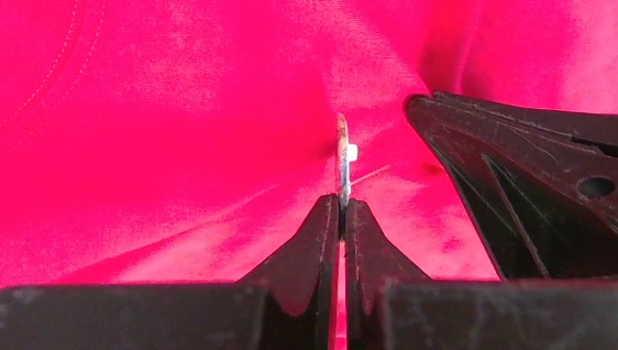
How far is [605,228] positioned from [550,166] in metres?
0.023

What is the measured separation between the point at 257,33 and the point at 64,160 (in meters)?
0.074

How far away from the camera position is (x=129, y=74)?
152mm

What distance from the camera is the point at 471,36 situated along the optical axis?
18.1 centimetres

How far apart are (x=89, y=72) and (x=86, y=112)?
0.043 ft

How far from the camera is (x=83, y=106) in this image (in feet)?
0.499

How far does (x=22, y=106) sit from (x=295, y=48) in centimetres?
8.5

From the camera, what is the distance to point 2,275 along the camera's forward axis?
165 millimetres

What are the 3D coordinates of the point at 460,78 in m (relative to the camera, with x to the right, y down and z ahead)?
(0.062, -0.039, 0.188)

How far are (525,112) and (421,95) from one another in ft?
0.132

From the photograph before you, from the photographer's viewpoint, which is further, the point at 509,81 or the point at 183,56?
the point at 509,81

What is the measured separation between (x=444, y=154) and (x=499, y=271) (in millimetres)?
48

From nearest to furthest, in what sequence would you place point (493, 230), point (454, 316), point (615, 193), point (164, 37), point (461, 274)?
point (454, 316) < point (615, 193) < point (164, 37) < point (493, 230) < point (461, 274)

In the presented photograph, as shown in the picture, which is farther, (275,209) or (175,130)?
(275,209)

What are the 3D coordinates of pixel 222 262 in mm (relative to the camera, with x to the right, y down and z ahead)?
(-33, 34, 192)

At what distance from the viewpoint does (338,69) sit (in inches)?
6.71

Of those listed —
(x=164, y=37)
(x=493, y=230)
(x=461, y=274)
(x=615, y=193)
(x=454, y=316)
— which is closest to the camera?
(x=454, y=316)

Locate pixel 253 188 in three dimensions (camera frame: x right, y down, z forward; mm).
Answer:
(-20, 5, 180)

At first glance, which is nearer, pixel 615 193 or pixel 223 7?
pixel 615 193

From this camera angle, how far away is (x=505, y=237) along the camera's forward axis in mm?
175

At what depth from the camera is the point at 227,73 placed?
6.30 inches

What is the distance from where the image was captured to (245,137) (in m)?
0.171

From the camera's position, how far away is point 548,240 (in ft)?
0.508
